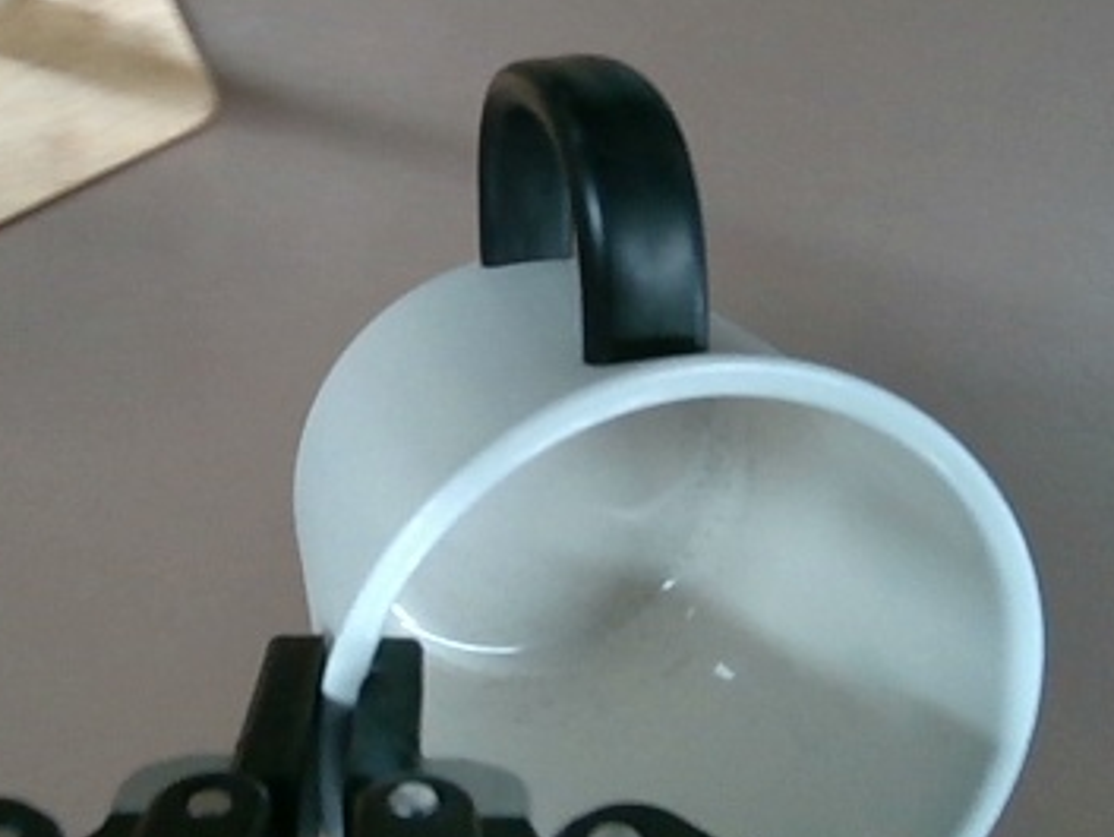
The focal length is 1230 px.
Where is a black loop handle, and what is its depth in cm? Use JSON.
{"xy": [585, 165], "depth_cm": 14.0}
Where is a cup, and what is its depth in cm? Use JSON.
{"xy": [705, 582], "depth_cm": 21.5}
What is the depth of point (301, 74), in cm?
48.3
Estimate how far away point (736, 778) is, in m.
0.189
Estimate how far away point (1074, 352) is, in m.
0.468
